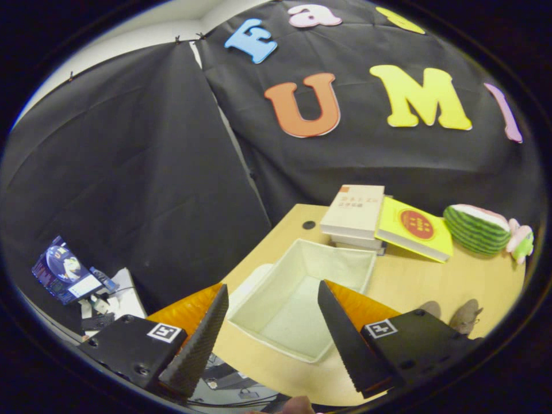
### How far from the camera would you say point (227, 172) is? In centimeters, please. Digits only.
92.9

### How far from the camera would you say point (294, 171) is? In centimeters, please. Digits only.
85.7

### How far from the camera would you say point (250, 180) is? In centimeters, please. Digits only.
104.8

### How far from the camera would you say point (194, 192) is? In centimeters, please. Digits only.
83.3

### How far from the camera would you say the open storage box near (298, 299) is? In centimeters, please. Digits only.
41.2

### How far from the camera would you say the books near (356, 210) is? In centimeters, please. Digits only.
52.0

